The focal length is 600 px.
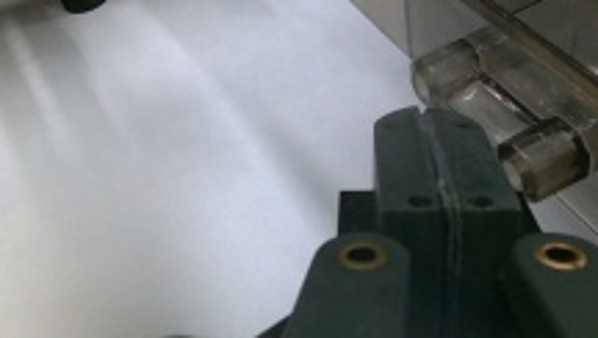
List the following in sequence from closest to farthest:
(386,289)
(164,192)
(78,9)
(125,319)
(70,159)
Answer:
(386,289) → (125,319) → (164,192) → (70,159) → (78,9)

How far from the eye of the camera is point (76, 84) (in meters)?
0.28

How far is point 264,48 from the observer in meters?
0.27

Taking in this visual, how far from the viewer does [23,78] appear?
0.29 meters

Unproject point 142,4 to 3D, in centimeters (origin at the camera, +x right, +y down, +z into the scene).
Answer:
(-8.0, -8.5, 31.6)

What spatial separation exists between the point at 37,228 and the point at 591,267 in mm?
204

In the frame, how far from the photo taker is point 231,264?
19.7 cm

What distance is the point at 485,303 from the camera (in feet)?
0.24

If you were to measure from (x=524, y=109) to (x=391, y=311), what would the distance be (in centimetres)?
5.0

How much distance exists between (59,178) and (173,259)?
67mm

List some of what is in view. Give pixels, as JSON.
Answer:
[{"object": "small clear cylindrical handle", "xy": [502, 126]}]

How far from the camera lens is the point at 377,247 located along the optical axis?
0.07 meters

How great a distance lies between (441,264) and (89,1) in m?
0.29

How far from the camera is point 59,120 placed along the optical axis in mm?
265

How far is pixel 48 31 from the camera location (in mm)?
316

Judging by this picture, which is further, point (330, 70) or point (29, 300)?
point (330, 70)

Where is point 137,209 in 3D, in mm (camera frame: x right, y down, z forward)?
(-56, 14, 222)
